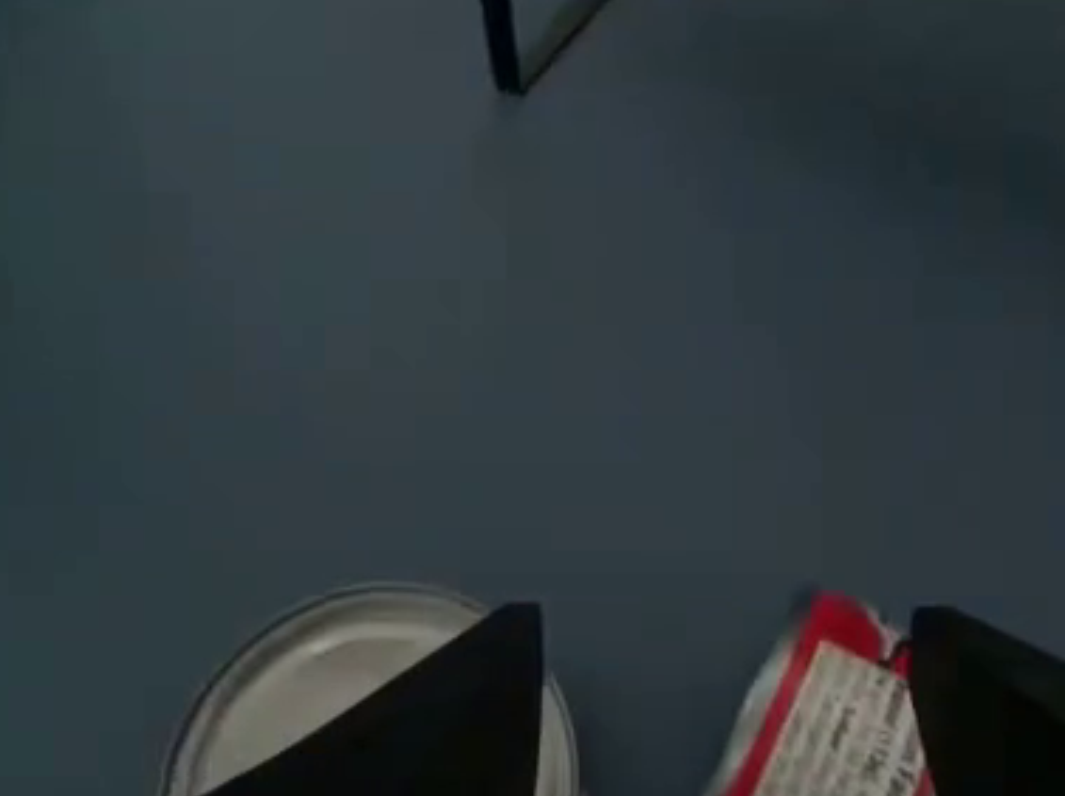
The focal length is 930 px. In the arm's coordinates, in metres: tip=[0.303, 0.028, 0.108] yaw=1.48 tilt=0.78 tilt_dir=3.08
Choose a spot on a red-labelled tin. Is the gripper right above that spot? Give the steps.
Red-labelled tin: pixel (806, 791)
Going straight down, the gripper lands at: (704, 763)
Gap right in the image ~ 0.012 m
Gap up in the image ~ -0.015 m
Image right, in the arm's axes = (cos(yaw), sin(yaw)) = (cos(1.48), sin(1.48)) = (0.091, 0.996)
Image up, in the arm's axes = (-sin(yaw), cos(yaw)) = (-0.996, 0.091)
Move = gap right * image right + gap up * image up = 0.012 * (0.091, 0.996) + (-0.015) * (-0.996, 0.091) = (0.016, 0.011) m
New position = tip + move = (0.303, 0.028) + (0.016, 0.011) = (0.319, 0.039) m
Length of the move = sqrt(0.016**2 + 0.011**2) = 0.019 m
Lined up (within 0.02 m)? 0.019 < 0.02, so yes
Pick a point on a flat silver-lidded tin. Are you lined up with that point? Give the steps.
Flat silver-lidded tin: pixel (323, 678)
Going straight down, the gripper lands at: (704, 763)
Gap right in the image ~ -0.083 m
Gap up in the image ~ 0.012 m
Image right, in the arm's axes = (cos(yaw), sin(yaw)) = (cos(1.48), sin(1.48)) = (0.091, 0.996)
Image up, in the arm's axes = (-sin(yaw), cos(yaw)) = (-0.996, 0.091)
Move = gap right * image right + gap up * image up = -0.083 * (0.091, 0.996) + 0.012 * (-0.996, 0.091) = (-0.020, -0.082) m
New position = tip + move = (0.303, 0.028) + (-0.020, -0.082) = (0.283, -0.054) m
Length of the move = sqrt((-0.020)**2 + (-0.082)**2) = 0.084 m
Lined up (within 0.02 m)? 0.084 >= 0.02, so no
